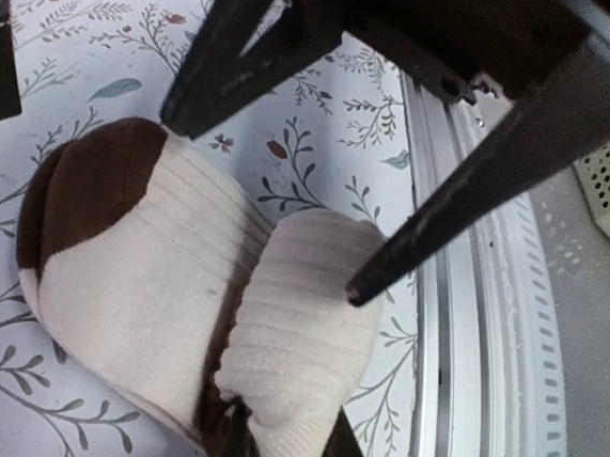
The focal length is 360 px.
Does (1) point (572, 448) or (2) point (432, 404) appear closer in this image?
(2) point (432, 404)

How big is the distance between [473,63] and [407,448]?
0.455 feet

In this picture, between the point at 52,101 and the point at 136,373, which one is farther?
the point at 52,101

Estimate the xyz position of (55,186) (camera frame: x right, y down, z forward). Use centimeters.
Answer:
(-6.8, -1.2, 8.3)

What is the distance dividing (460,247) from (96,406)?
0.599 ft

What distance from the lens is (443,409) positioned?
5.30 inches

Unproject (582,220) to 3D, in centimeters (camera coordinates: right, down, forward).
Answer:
(29.8, -0.9, 31.3)

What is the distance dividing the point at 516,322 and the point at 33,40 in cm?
29.8

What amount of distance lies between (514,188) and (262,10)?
0.074m

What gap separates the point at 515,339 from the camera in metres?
0.173

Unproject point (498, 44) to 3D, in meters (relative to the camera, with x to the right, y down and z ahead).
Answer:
(0.051, -0.048, 0.077)

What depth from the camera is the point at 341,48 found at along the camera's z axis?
23.9 cm

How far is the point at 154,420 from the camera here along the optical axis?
0.293 feet

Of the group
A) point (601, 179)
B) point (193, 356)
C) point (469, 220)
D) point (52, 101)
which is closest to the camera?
point (469, 220)

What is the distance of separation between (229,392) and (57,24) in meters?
0.195

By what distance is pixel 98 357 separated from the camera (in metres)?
0.077

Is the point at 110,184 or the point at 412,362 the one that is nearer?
the point at 110,184

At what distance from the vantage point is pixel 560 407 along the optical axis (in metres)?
0.166

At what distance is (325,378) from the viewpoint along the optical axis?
76 millimetres

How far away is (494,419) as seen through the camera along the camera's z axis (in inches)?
5.60

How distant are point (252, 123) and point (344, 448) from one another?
0.138 m

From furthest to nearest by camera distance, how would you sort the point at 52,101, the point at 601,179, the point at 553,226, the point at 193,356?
the point at 601,179 → the point at 553,226 → the point at 52,101 → the point at 193,356

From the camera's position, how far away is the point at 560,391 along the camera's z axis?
172mm
